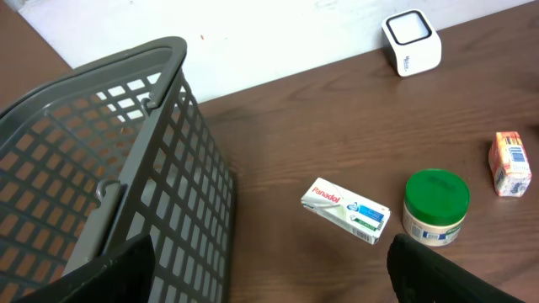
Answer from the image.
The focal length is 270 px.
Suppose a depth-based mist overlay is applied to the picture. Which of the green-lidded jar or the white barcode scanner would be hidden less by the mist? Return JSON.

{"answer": "the green-lidded jar"}

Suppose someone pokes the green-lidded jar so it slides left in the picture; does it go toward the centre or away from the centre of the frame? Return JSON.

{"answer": "toward the centre"}

